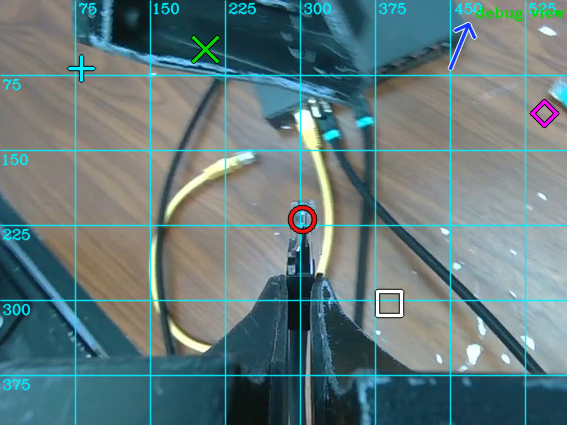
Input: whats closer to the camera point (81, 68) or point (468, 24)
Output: Point (468, 24).
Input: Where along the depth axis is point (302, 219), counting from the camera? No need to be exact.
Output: 13 centimeters.
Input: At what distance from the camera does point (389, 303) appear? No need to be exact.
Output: 30 centimeters.
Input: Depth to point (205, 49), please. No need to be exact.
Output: 13 centimeters.
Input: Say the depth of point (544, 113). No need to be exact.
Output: 29 centimeters.
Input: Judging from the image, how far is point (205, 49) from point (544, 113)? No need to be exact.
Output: 26 centimeters.
